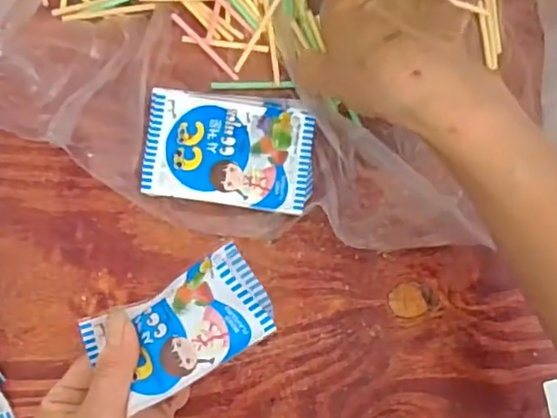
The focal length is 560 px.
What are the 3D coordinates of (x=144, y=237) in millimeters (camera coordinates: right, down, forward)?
(-89, 20, 367)

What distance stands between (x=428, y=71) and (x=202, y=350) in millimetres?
179

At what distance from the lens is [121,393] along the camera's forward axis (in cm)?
27.5

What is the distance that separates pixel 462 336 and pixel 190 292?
200 millimetres

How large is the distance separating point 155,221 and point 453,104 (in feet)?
0.632

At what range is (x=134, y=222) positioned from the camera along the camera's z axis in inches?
14.49

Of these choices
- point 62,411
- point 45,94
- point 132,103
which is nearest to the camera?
point 62,411

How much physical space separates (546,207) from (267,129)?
17.3 centimetres

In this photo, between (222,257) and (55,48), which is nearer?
(222,257)

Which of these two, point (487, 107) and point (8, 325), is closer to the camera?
point (487, 107)

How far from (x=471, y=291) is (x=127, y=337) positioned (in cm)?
22.8

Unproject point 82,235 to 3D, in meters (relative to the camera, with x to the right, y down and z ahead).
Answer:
(-0.128, 0.018, 0.362)

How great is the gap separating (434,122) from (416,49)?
1.66 inches

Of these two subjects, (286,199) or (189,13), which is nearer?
(286,199)

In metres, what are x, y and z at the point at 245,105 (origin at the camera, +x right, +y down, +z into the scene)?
(-0.023, -0.065, 0.379)

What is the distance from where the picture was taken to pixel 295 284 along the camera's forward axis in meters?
0.370

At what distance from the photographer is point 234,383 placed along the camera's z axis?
349mm

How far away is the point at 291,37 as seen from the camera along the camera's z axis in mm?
404

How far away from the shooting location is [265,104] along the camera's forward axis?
38.2 centimetres

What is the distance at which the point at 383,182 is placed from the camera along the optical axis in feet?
1.228

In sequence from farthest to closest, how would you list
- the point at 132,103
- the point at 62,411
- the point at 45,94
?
the point at 132,103 > the point at 45,94 > the point at 62,411

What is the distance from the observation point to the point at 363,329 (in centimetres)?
36.6

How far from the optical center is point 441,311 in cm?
37.6
